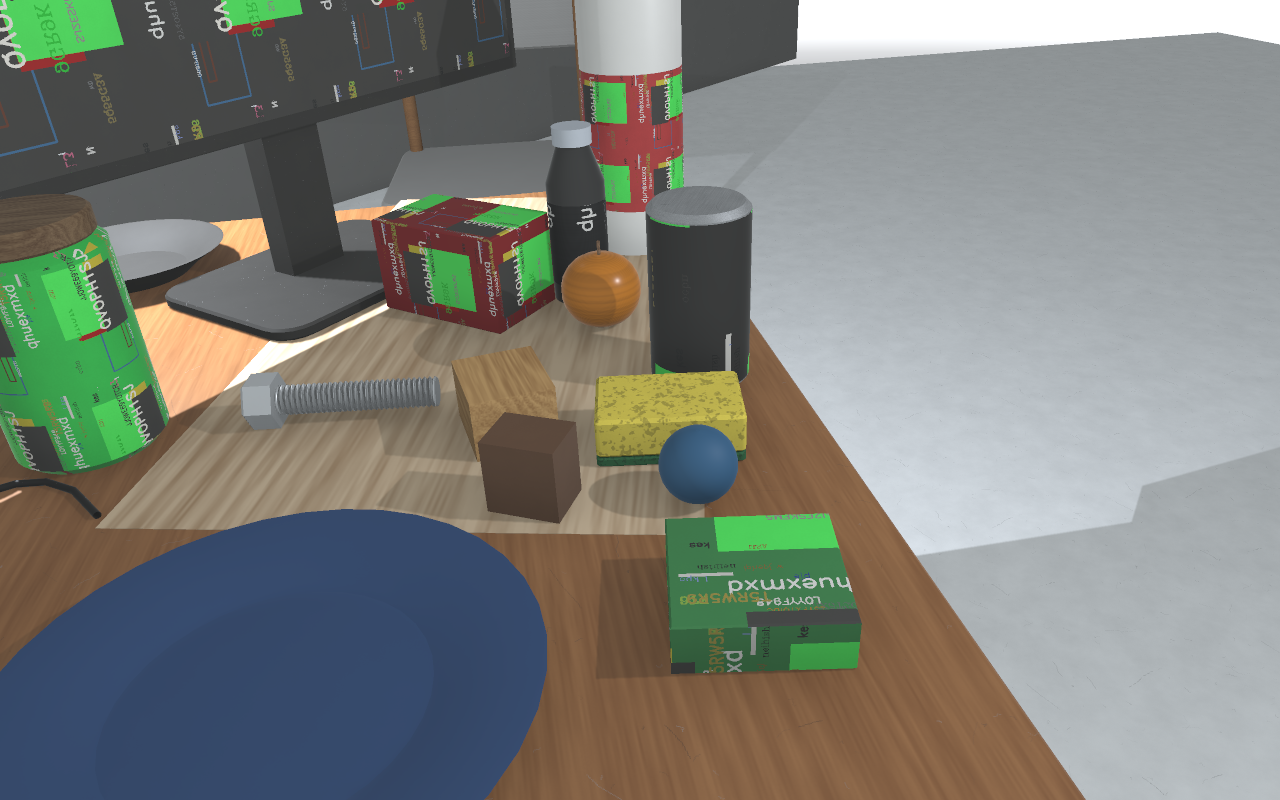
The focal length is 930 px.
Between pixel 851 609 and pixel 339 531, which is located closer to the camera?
pixel 851 609

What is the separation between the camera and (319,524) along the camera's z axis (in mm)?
477

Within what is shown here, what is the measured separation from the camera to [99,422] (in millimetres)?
543

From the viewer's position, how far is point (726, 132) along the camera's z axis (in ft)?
12.879

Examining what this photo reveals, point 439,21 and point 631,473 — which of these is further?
point 439,21

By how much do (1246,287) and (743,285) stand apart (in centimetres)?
232.1

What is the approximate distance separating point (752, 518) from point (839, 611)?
7.2 centimetres

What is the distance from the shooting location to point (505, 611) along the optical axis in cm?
41.6

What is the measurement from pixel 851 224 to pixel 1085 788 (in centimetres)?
203.3

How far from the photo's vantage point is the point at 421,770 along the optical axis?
34.9cm

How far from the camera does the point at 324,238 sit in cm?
80.9

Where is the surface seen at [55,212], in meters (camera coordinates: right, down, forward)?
(-0.324, -0.104, 0.515)

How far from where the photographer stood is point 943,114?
4.051 m

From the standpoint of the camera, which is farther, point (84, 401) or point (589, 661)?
point (84, 401)

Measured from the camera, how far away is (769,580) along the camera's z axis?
0.408m

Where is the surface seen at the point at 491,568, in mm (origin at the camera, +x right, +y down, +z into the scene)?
(-71, 80, 441)

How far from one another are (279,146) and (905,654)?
0.620m
